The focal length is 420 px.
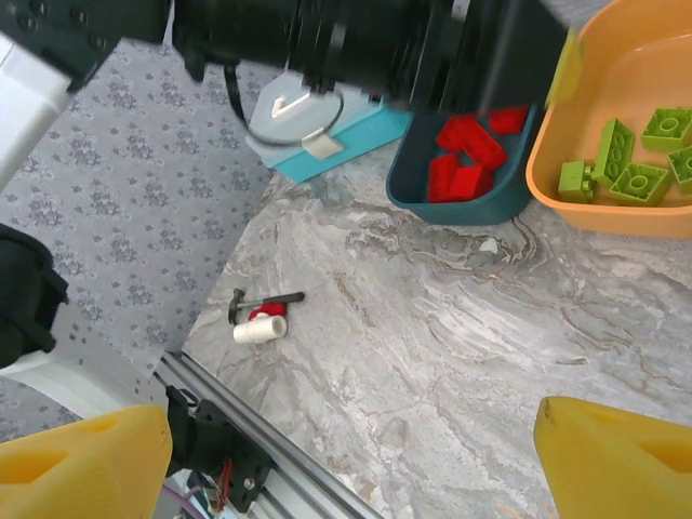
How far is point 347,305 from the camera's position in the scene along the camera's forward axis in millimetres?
553

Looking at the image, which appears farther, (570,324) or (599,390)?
(570,324)

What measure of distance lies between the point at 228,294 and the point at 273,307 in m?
0.166

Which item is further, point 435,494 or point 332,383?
point 332,383

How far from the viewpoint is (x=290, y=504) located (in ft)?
1.555

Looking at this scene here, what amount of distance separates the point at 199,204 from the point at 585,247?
26.76 inches

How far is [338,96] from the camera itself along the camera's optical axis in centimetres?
59.2

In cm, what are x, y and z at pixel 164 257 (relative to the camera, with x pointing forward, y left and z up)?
(79.6, 34.6, 0.4)

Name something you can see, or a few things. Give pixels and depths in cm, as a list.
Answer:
- marble table (433, 324): 45.7 cm
- teal tub (460, 205): 41.7 cm

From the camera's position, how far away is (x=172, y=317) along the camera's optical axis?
2.697ft

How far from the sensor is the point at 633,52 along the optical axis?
434 mm

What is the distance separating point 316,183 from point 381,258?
24.9cm

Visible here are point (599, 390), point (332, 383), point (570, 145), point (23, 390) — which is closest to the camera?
point (599, 390)

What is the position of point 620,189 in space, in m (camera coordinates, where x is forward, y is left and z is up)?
(0.368, -0.240, 0.062)

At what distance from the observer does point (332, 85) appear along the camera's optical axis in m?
0.229

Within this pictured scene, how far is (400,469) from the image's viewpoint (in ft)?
1.335

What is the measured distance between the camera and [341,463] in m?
0.453

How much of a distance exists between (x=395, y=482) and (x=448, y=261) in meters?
0.237
